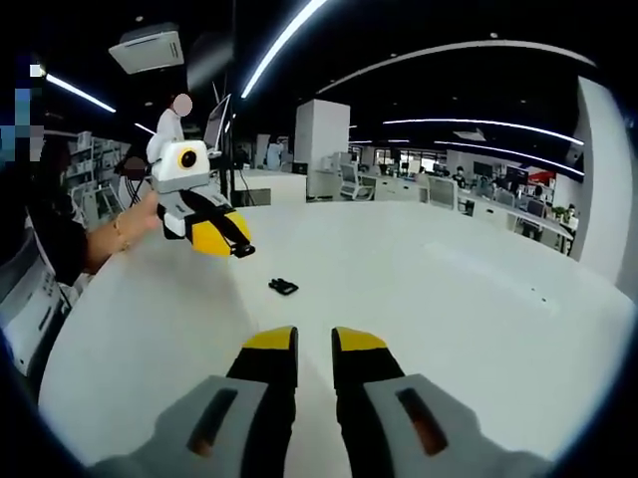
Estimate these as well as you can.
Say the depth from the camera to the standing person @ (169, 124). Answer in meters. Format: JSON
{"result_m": 1.25}
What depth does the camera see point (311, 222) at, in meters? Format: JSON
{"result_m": 0.50}
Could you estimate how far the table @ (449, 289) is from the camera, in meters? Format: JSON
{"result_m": 0.24}
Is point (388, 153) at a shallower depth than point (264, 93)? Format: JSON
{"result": false}
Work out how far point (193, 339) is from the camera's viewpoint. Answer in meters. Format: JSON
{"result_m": 0.14}
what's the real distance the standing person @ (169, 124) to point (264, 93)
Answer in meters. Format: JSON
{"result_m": 3.77}
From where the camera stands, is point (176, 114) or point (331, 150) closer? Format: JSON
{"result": "point (176, 114)"}
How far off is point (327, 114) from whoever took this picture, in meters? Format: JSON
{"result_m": 4.41}
